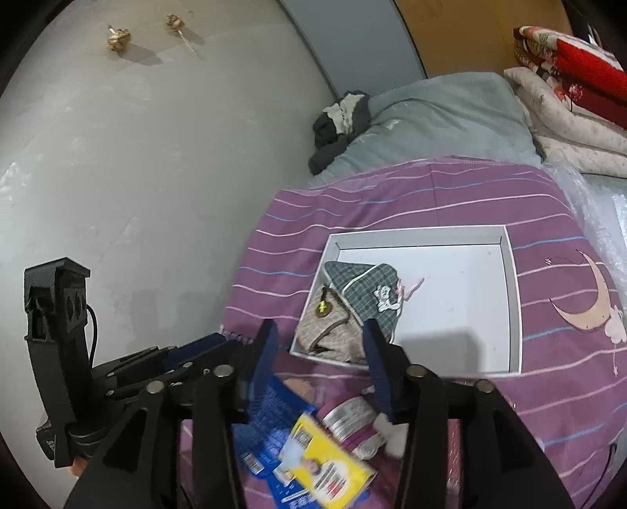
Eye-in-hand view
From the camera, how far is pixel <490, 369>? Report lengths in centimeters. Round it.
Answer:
roughly 19 centimeters
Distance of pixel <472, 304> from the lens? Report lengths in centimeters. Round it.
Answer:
roughly 25 centimeters
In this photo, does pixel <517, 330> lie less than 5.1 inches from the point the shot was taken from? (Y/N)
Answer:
N
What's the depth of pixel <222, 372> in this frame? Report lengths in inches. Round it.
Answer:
roughly 3 inches
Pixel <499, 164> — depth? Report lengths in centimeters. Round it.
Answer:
roughly 32 centimeters
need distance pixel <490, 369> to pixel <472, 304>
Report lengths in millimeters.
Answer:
roughly 84 millimeters
